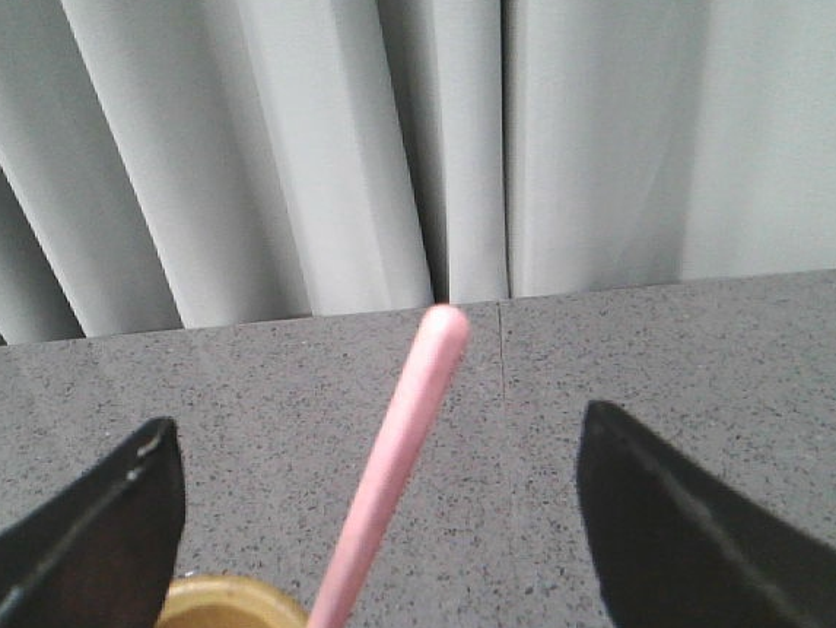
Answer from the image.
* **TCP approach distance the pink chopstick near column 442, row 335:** 1.5cm
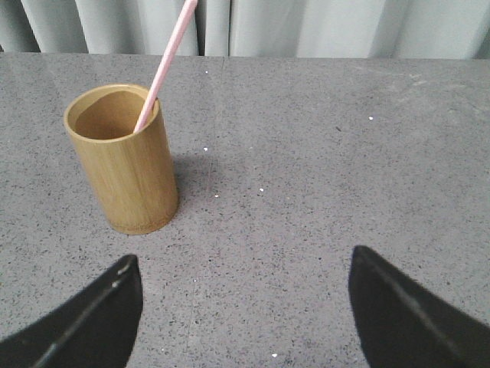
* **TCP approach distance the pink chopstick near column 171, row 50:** 22.3cm
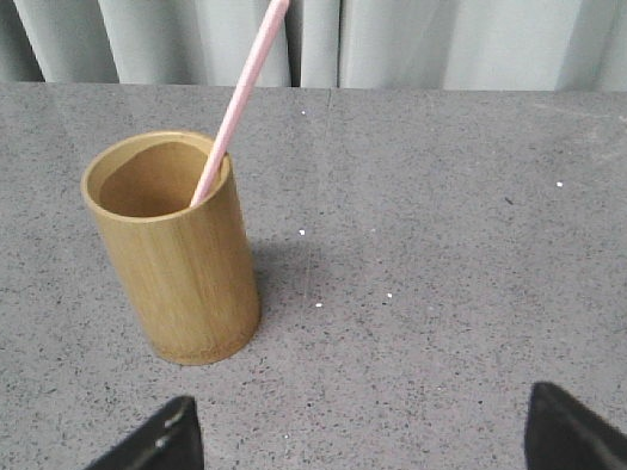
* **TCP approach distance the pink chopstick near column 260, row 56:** 22.1cm
